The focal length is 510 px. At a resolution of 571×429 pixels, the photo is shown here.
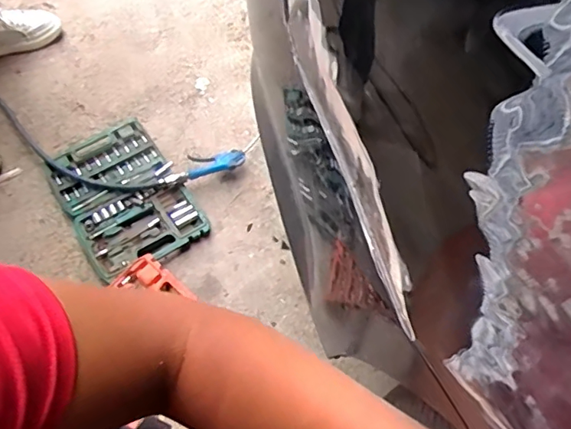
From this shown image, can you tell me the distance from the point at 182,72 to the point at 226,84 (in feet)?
0.42

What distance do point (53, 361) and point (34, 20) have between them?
1374 mm

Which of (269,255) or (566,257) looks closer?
(566,257)

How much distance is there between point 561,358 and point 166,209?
3.188 ft

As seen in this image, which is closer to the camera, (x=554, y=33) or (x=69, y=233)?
(x=554, y=33)

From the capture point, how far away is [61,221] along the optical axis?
1133mm

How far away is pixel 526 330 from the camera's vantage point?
0.823 ft

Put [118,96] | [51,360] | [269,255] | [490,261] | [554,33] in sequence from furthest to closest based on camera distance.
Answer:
[118,96] → [269,255] → [51,360] → [490,261] → [554,33]

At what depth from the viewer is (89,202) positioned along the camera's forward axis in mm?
1129

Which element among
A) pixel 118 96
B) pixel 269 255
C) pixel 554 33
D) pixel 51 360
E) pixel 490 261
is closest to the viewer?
pixel 554 33

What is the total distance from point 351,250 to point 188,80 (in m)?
0.93

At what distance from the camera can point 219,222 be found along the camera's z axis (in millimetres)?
1138

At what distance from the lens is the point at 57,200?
1154 millimetres

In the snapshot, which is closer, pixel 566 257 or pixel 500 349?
pixel 566 257

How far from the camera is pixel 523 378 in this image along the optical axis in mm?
256

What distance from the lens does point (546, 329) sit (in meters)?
0.24

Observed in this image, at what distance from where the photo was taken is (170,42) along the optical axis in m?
1.45

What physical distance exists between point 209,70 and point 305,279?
93.1cm

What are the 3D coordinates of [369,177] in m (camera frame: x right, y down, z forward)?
(0.062, -0.027, 0.378)

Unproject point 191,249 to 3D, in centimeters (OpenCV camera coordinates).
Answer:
(-19.9, 7.4, 109.4)

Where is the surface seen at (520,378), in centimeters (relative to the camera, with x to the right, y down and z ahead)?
(11.8, 8.2, 25.8)

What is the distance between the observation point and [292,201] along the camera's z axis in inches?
26.33

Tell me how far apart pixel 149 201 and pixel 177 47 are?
52.2cm
